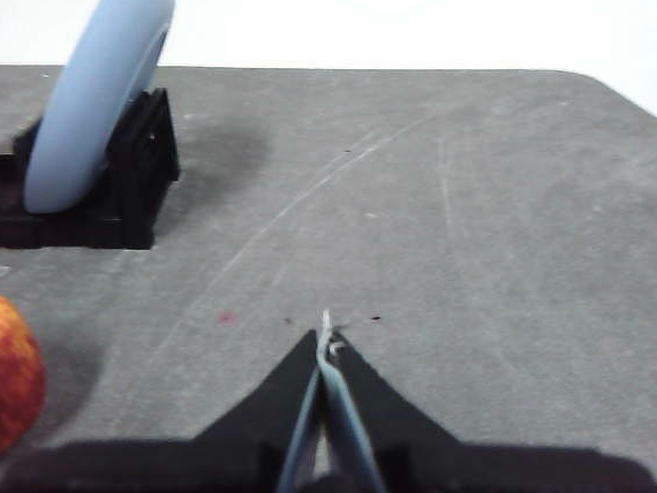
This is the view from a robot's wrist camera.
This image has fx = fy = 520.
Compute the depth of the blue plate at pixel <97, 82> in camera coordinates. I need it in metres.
Around 0.277m.
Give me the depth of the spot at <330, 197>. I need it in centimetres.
The depth is 43.8cm.
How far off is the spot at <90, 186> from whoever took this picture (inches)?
Estimated at 13.2in.
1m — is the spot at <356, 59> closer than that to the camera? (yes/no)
yes
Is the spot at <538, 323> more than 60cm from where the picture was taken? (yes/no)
no
